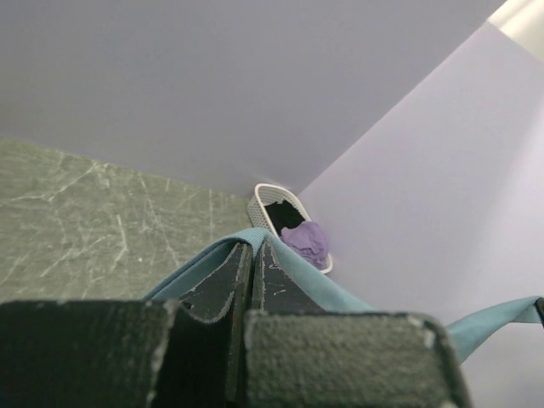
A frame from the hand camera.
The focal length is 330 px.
(1) Camera-to-spot at (212, 176) range, in inches? Roughly is fine. Number only.
Solution: 42
(2) Distance of the spot at (506, 252) from camera < 80 inches?
Solution: Yes
(3) Compare the spot at (25, 238) with the spot at (206, 138): which one is closer to the camera?
Solution: spot at (25, 238)
(4) How far away from the viewer does the spot at (456, 395) sit, in inches? Roughly is fine. Number only.
Solution: 1
(5) What is the distance between the camera and the spot at (161, 233), in inches? Roughly is fine. Number only.
Solution: 33
(6) Please tell me the depth of the spot at (215, 274) as seen from the camera. Give it in inches. Roughly is fine. Number only.
Solution: 4
(7) What distance is there between the spot at (456, 395) and the spot at (212, 176), in inches? Roughly is fine. Number only.
Solution: 41
